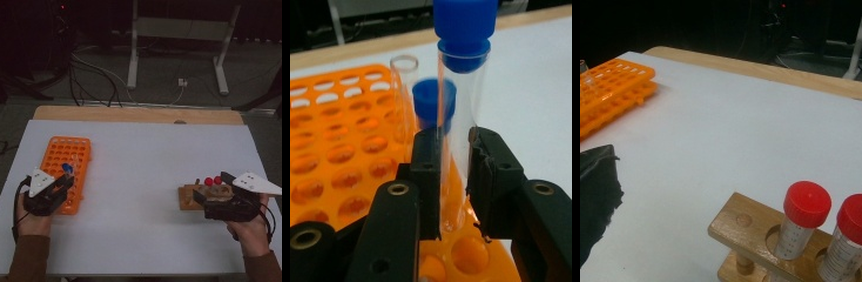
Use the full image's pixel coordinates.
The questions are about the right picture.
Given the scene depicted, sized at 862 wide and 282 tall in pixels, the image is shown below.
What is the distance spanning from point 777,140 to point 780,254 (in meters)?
0.22

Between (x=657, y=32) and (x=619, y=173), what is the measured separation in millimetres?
1489

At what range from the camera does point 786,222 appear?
130 millimetres

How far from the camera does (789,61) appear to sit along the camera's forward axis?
1.88m

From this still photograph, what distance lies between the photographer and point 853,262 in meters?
0.12

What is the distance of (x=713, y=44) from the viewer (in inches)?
64.35

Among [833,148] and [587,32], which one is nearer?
[833,148]

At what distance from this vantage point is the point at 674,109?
0.43m

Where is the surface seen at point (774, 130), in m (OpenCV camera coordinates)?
(0.075, -0.014, 0.362)

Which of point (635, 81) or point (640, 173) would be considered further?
point (635, 81)

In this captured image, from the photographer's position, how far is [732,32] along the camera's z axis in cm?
154.5

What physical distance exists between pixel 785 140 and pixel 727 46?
140.1 cm

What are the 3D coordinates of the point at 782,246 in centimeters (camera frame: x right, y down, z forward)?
(3.4, 5.8, 14.1)

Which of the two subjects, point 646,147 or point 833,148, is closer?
point 833,148

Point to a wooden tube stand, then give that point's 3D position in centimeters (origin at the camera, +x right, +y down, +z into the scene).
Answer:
[748, 226], at (1.7, 5.4, 16.2)

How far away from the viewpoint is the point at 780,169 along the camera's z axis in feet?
1.01

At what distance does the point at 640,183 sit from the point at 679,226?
0.08 metres

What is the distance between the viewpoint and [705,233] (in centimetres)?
25.3
